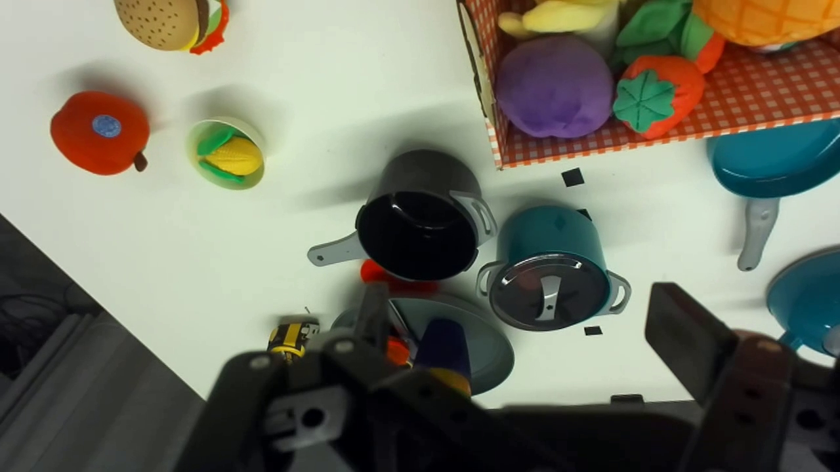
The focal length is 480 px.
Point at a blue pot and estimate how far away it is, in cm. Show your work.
Position in the image: (552, 287)
Edges: (476, 286), (603, 252)
Size in the image = √((603 − 476)² + (286 − 252)²) = 131 px
Real size ≈ 12.7 cm
Depth = focal length × real size ÷ size in the image = 480 × 12.7 ÷ 131 = 46.5 cm
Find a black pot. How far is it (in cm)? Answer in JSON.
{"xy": [424, 218], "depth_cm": 52.3}
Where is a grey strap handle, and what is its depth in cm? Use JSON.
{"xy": [762, 207], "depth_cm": 44.5}
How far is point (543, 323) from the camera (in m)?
0.50
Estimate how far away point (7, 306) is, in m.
2.35
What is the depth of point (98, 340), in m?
2.00
